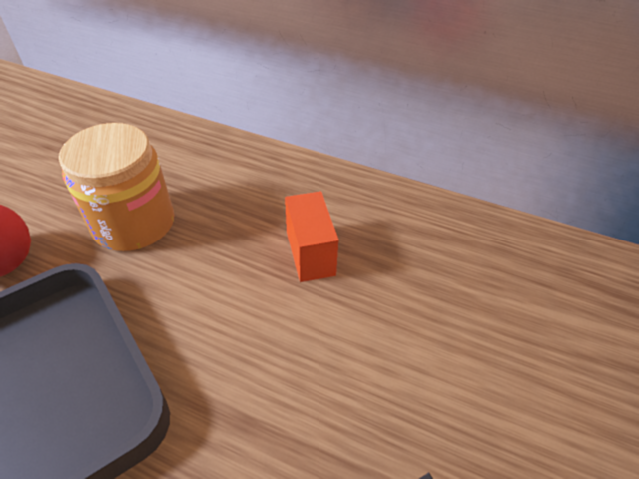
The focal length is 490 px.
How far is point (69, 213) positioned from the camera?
0.555 meters

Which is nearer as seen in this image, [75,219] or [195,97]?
[75,219]

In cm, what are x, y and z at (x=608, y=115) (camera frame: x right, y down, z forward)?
(33.8, -14.5, 57.4)

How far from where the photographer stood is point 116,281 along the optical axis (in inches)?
19.40

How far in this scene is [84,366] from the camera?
42.8cm

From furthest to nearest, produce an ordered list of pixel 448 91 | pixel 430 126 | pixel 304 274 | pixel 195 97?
pixel 195 97, pixel 430 126, pixel 448 91, pixel 304 274

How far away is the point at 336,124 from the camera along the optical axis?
74.8 cm

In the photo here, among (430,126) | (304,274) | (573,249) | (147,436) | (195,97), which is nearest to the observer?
(147,436)

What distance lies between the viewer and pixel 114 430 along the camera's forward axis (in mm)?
392

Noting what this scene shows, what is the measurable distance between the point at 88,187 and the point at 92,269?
3.10 inches

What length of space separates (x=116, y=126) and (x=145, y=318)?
0.193 meters

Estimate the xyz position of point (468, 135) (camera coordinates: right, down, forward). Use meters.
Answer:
(0.203, -0.142, 0.668)

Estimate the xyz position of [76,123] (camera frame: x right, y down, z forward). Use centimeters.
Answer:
(-33.1, -15.8, 66.8)

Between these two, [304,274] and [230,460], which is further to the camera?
[304,274]

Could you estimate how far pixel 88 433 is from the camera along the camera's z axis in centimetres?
39.0

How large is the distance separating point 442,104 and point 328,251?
1.005ft

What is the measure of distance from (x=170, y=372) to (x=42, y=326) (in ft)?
0.437

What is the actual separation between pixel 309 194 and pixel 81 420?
285mm

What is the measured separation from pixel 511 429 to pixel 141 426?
0.300 m

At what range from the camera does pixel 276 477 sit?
0.373 metres

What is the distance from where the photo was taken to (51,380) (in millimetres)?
419

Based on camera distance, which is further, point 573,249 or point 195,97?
point 195,97

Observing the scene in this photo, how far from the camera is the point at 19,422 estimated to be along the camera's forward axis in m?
0.395
